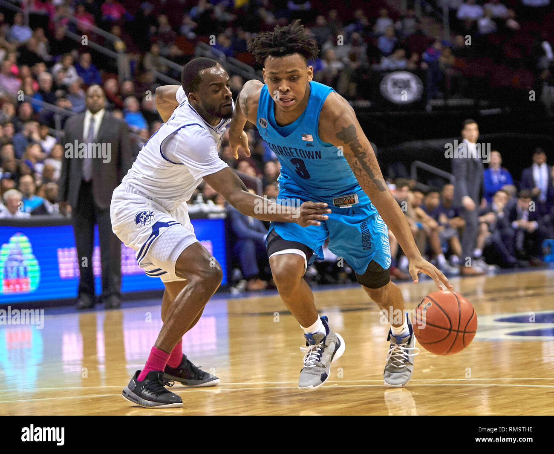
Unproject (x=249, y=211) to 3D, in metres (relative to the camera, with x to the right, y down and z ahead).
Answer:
(-0.13, -0.08, 3.68)

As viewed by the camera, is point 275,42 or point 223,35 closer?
point 275,42

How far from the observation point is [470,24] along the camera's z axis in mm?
18594

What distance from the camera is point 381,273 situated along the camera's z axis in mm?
4414

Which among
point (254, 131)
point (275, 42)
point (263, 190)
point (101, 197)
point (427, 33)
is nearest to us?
point (275, 42)

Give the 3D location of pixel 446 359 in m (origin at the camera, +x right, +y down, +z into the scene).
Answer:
(1.14, 0.88, 5.05)

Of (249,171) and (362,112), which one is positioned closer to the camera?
(249,171)

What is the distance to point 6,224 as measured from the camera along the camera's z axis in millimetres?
8781

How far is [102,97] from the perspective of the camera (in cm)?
916

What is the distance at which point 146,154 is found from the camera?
420 cm

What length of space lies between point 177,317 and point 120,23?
13.3 metres

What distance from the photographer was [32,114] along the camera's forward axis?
476 inches

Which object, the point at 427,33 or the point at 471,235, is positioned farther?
the point at 427,33

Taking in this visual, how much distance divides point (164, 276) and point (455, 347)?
165 cm

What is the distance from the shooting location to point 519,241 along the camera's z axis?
554 inches

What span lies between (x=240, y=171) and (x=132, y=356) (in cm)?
649

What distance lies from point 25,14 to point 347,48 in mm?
6905

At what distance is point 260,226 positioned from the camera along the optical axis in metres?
10.9

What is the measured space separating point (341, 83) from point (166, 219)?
12.1 meters

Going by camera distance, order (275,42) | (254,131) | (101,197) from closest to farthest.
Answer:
(275,42) → (101,197) → (254,131)

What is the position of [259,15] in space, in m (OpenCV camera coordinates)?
(-0.41, -4.89, 17.44)

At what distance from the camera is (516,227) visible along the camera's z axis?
1398 cm

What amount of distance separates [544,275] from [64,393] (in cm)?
920
